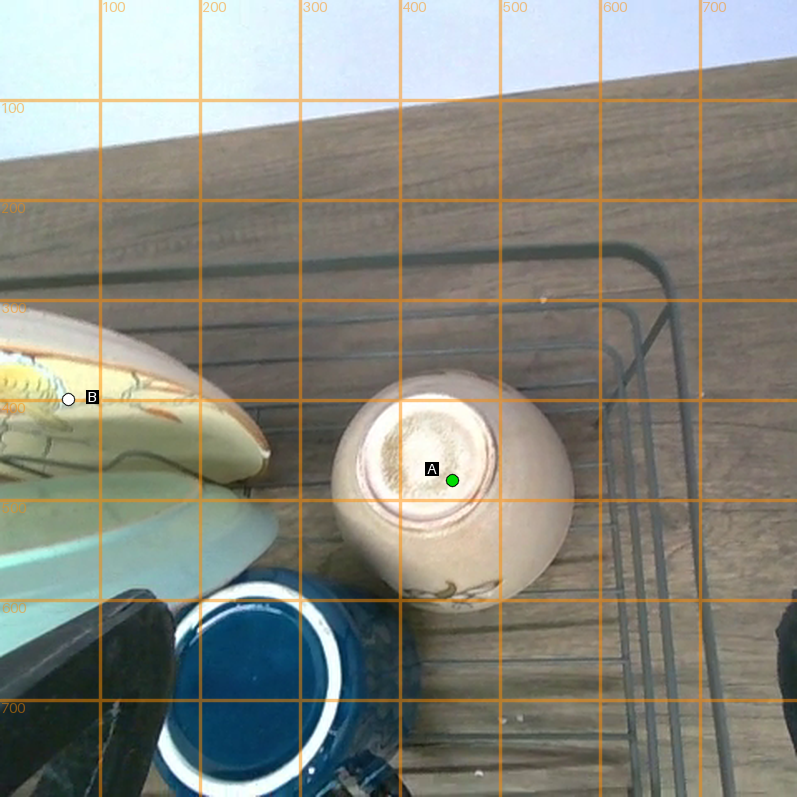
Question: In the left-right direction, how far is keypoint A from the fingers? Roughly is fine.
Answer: Left by 1 centimetre.

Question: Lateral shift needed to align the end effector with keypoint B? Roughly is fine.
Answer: Left by 18 centimetres.

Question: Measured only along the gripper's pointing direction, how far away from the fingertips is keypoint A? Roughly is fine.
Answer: 15 centimetres.

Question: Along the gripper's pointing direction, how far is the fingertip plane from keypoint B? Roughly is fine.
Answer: 18 centimetres.

